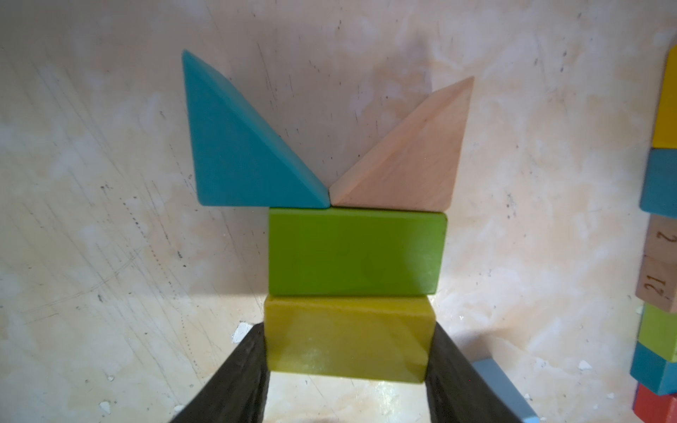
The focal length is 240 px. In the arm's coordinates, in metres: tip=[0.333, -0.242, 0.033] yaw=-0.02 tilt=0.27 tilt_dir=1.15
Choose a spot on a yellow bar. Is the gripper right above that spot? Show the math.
Yellow bar: pixel (348, 318)
Spot straight below the gripper: (341, 336)
Offset right in the picture ≈ 0.001 m
Offset up in the picture ≈ 0.018 m
Picture right, in the arm's axes = (cos(yaw), sin(yaw)) = (cos(-0.02), sin(-0.02)) = (1.000, -0.020)
Picture up, in the arm's axes = (-sin(yaw), cos(yaw)) = (0.020, 1.000)
Move = offset right * picture right + offset up * picture up = 0.001 * (1.000, -0.020) + 0.018 * (0.020, 1.000) = (0.001, 0.018) m
New position = tip + move = (0.333, -0.242) + (0.001, 0.018) = (0.334, -0.224) m
Distance to move = sqrt(0.001^2 + 0.018^2) = 0.018 m
Lined up (within 0.02 m)? 0.018 < 0.02, so yes
